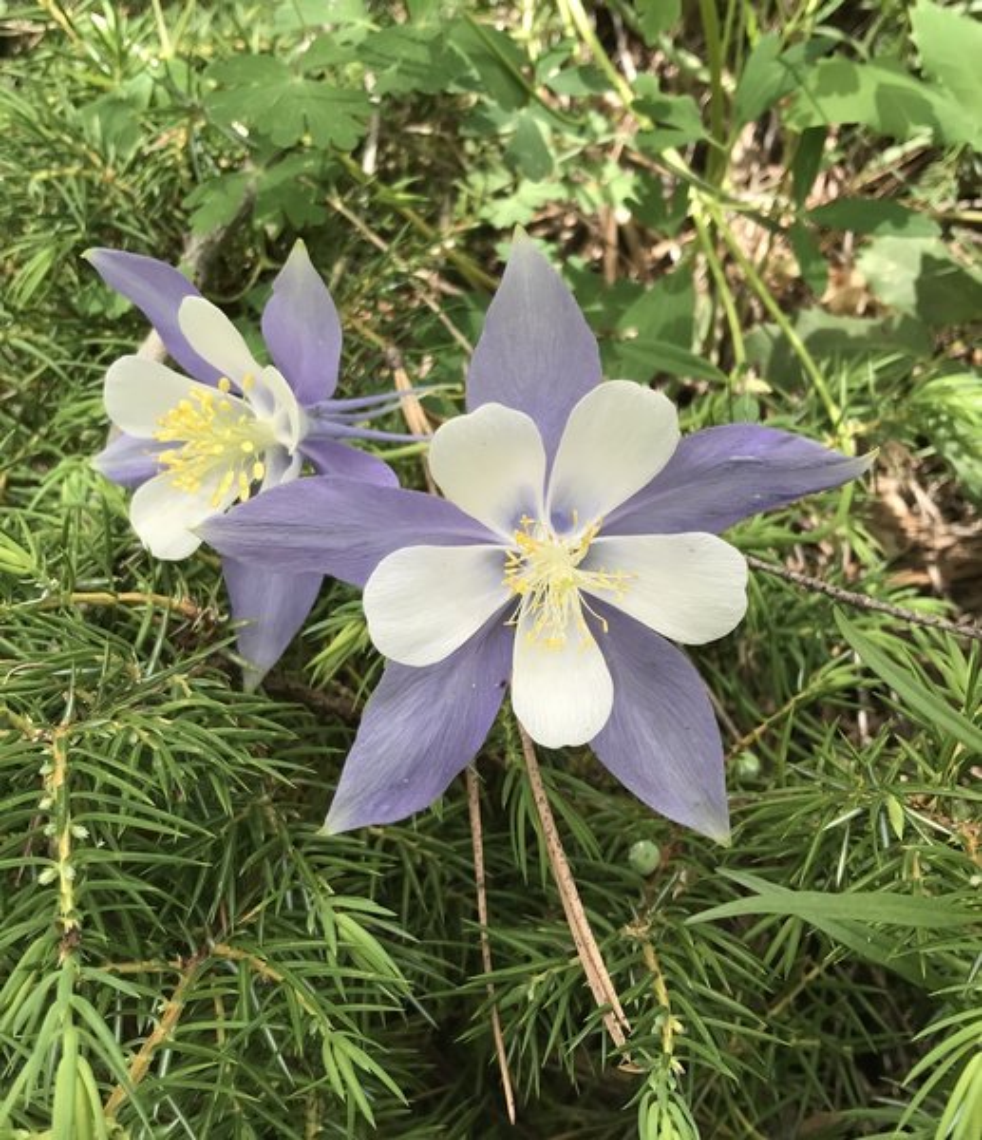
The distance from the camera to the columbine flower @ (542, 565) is 21.4cm.
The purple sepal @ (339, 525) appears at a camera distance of 20.6cm.
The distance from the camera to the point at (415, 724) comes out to 21.0cm.
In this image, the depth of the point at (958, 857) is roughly 19.8cm.
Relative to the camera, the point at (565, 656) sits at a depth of 21.1cm.
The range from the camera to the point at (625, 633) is 21.7cm.
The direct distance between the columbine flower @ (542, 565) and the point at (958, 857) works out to 6.3cm.
